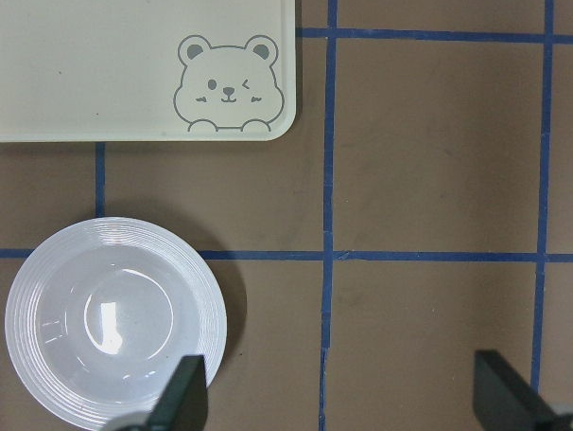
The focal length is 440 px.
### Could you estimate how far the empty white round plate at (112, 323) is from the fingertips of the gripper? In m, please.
0.390

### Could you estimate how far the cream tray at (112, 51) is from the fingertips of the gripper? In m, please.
0.429

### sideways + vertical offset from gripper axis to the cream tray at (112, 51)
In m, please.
left 0.215 / up 0.183

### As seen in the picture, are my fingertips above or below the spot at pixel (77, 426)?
above

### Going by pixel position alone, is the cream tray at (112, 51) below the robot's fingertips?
no

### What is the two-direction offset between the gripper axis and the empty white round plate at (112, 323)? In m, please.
left 0.220 / down 0.106

